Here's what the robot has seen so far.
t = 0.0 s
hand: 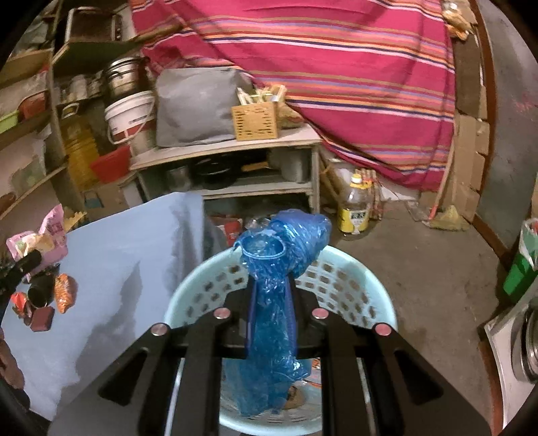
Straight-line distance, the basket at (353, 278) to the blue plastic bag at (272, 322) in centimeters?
about 19.1 cm
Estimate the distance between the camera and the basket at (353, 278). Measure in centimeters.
about 24.8 cm
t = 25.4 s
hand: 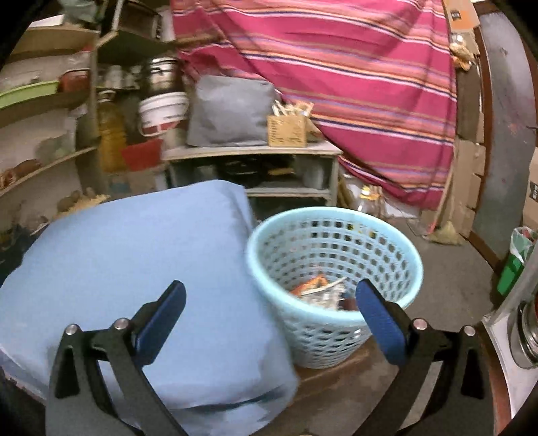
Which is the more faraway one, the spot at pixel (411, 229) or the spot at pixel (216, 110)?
the spot at pixel (411, 229)
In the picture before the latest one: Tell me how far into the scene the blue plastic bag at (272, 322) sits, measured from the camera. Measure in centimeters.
about 9.2 cm
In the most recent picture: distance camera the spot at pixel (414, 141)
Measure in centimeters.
about 99.1 cm
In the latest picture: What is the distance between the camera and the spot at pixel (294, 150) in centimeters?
about 76.7 cm
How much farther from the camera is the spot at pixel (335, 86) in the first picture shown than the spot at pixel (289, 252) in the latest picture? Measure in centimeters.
41.3 cm
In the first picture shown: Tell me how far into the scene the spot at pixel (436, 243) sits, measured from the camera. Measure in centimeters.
about 88.9 cm
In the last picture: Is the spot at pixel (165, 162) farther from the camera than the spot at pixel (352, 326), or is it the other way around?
the spot at pixel (165, 162)
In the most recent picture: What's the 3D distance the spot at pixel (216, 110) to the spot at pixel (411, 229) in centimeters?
about 144.7 cm
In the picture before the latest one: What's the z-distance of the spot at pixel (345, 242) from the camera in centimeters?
about 101.9 cm
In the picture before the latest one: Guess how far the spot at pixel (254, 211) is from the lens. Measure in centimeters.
about 103.2 cm
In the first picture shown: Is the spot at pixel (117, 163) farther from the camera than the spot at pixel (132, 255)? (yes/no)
yes
